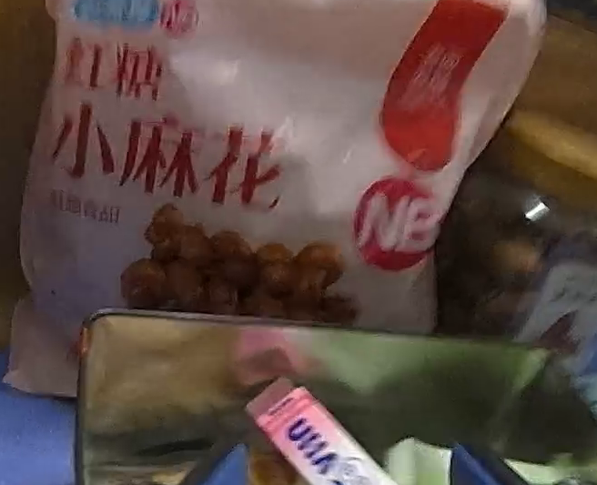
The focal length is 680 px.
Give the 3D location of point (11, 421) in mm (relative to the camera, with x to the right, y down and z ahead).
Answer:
(-135, 80, 289)

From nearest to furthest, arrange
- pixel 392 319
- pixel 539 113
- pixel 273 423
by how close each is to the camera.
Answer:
pixel 273 423 < pixel 392 319 < pixel 539 113

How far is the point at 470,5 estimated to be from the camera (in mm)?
300

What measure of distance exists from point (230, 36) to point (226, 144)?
0.143ft

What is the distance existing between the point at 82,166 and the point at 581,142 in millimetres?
271

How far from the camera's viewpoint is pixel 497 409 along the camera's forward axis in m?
0.309

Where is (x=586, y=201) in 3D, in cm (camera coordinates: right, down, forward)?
(14.8, -2.3, 32.9)

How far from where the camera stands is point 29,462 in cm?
26.8

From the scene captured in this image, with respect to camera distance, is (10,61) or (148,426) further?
(10,61)

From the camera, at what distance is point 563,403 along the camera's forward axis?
0.929 ft

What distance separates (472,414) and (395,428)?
1.54 inches

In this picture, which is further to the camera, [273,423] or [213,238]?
[213,238]

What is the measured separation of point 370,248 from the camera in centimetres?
30.1

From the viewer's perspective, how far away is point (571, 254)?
1.088 ft

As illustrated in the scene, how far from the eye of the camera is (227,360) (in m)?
0.260

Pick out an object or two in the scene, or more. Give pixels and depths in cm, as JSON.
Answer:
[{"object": "pink stick packet", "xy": [333, 464], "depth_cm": 23.7}, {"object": "pink snack bag", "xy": [269, 127], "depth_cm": 27.7}, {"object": "open metal tin", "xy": [124, 400], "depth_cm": 25.3}]

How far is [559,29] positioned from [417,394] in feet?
0.775

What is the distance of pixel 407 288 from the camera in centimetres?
31.6
